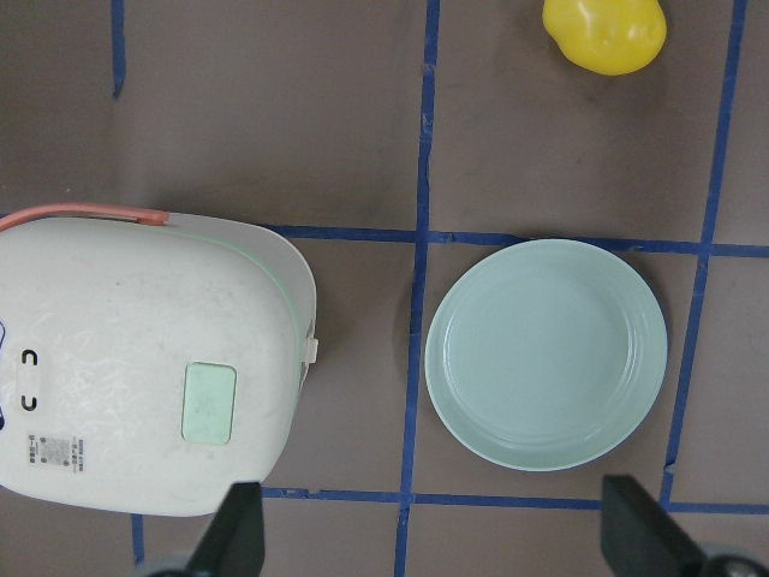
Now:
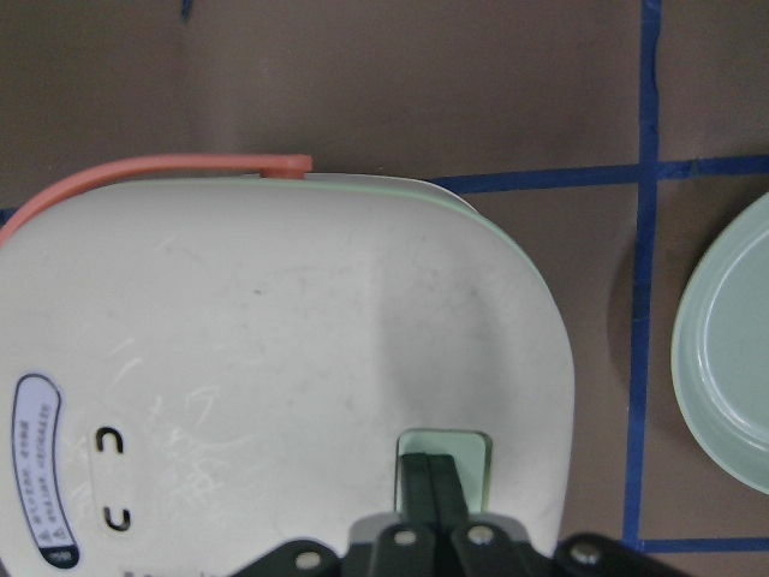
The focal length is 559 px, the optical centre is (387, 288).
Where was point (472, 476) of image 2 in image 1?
[226, 389]
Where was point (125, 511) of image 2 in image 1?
[34, 398]
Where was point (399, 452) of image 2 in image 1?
[187, 374]
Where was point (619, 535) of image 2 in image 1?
[398, 488]
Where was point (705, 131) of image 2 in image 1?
[458, 214]
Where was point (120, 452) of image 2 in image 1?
[35, 364]
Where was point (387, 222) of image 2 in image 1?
[190, 254]
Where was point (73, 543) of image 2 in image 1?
[2, 416]
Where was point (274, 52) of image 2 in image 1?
[177, 128]
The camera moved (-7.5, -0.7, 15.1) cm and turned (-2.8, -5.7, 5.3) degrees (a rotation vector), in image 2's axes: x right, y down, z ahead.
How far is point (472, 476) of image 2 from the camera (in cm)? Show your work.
In image 1: (226, 389)
Lens distortion: small
With the camera's turn undone = (226, 389) rotated by (2.8, 5.7, -5.3) degrees = (294, 371)
Shift in x = 294 - 472 = -178 px
Pixels from centre = 294 - 387 = -93 px
Depth = (focal length * move right - pixels from centre * move ahead) / shift = (559 * (-7.5) - (-93) * 15.1) / (-178) = (-4192.5 - (-1404.3)) / (-178) = -2788.2 / (-178) = 15.7 cm
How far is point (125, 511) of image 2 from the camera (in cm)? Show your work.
In image 1: (34, 398)
Lens distortion: small
With the camera's turn undone = (34, 398) rotated by (2.8, 5.7, -5.3) degrees = (120, 392)
Shift in y = 392 - 511 = -119 px
Pixels from centre = 392 - 288 = 104 px
Depth = (focal length * move down - pixels from centre * move ahead) / shift = (559 * (-0.7) - 104 * 15.1) / (-119) = (-391.3 - 1570.4) / (-119) = -1961.7 / (-119) = 16.5 cm
